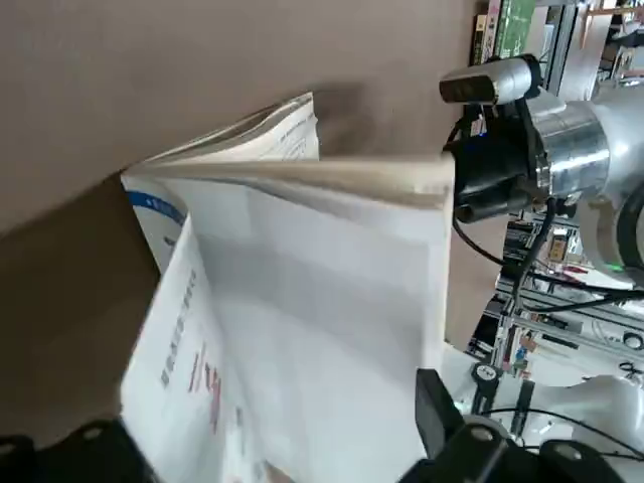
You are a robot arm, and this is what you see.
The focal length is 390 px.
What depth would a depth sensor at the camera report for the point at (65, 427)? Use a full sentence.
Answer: From the lens, the point at (65, 427) is about 8.4 inches away.
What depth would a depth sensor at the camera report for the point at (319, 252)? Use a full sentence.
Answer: From the lens, the point at (319, 252) is about 6.4 inches away.
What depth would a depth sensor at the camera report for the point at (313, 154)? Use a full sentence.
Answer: From the lens, the point at (313, 154) is about 13.1 inches away.
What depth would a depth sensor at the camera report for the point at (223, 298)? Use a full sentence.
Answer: From the lens, the point at (223, 298) is about 7.5 inches away.
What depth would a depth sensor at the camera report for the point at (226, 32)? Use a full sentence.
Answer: From the lens, the point at (226, 32) is about 9.5 inches away.
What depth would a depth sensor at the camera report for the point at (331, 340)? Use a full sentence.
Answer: From the lens, the point at (331, 340) is about 7.1 inches away.
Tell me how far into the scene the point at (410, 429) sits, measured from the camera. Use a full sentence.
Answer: Relative to the camera, the point at (410, 429) sits at a depth of 7.3 inches.
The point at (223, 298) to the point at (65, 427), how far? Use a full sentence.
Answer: In the real scene, the point at (223, 298) and the point at (65, 427) are separated by 4.8 inches, point to point.
